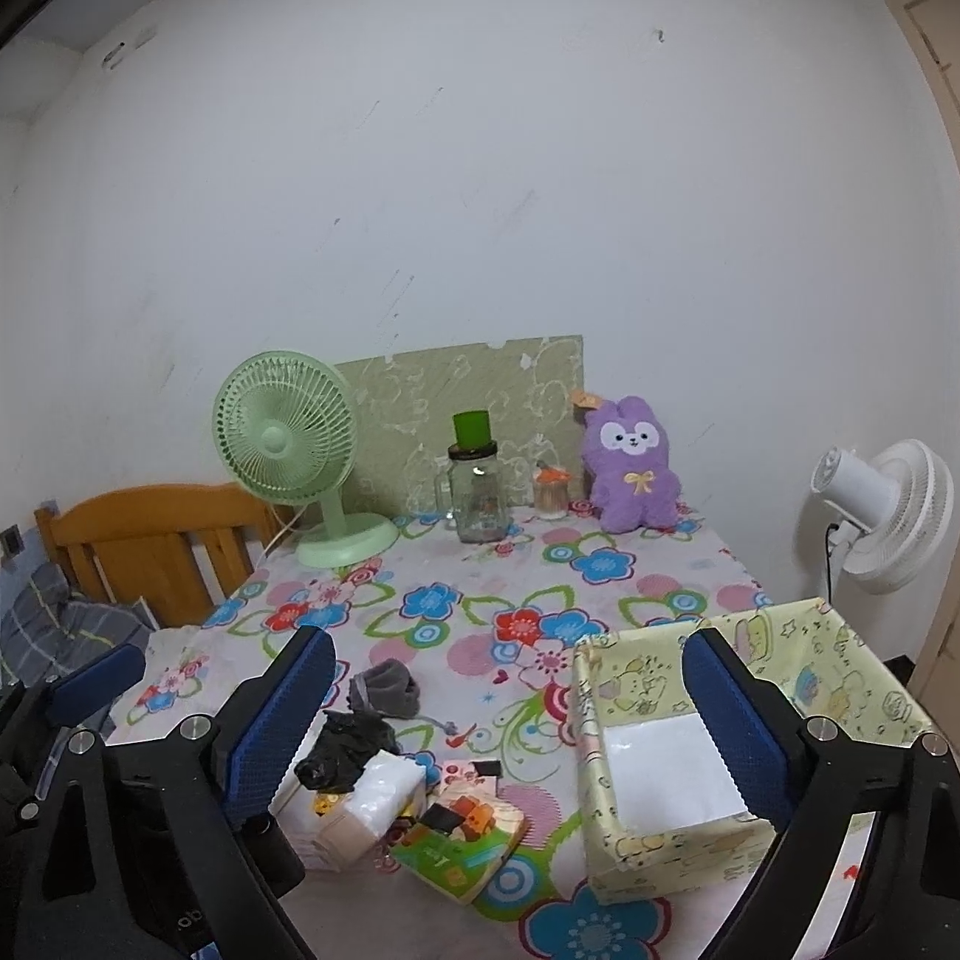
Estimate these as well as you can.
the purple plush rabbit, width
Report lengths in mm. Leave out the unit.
120
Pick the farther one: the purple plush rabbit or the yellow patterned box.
purple plush rabbit
